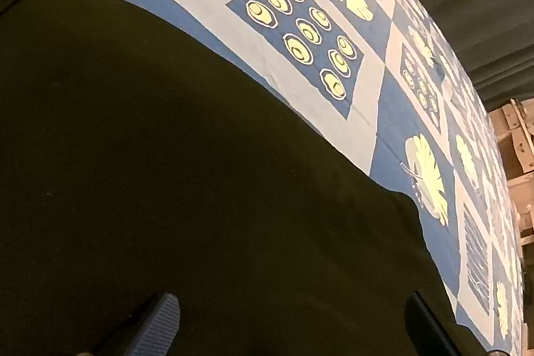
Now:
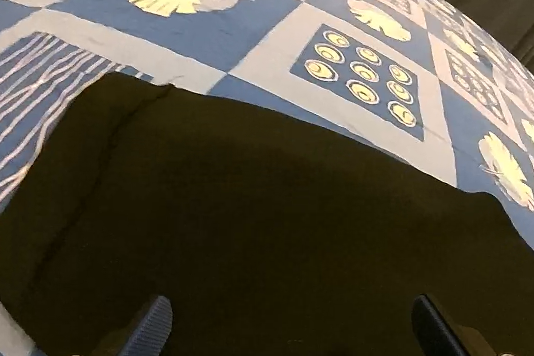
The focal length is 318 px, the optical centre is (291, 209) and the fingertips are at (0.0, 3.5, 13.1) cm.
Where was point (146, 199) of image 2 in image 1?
[1, 94]
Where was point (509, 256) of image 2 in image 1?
[411, 265]
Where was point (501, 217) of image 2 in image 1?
[414, 223]
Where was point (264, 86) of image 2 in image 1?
[191, 10]
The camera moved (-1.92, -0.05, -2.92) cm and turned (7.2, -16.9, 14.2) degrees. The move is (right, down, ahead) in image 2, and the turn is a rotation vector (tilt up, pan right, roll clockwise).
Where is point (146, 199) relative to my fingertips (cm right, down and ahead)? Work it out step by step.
Same point in image 1: (1, 94)
Lens distortion: too large to triangulate
Estimated depth ≈ 13.0 cm
Right of the camera ≈ -6.4 cm
Down from the camera ≈ -0.4 cm
From the fingertips = (right, down, depth) - fingertips = (-6.4, -0.4, 13.0) - (0.0, 3.5, 13.1) = (-6.4, -3.9, -0.1) cm
Between the fingers? no
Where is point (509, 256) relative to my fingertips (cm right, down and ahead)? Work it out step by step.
Same point in image 1: (411, 265)
Lens distortion: too large to triangulate
Estimated depth ≈ 20.3 cm
Right of the camera ≈ 17.0 cm
Down from the camera ≈ 3.7 cm
From the fingertips = (right, down, depth) - fingertips = (17.0, 3.7, 20.3) - (0.0, 3.5, 13.1) = (17.0, 0.2, 7.2) cm
Between the fingers? no
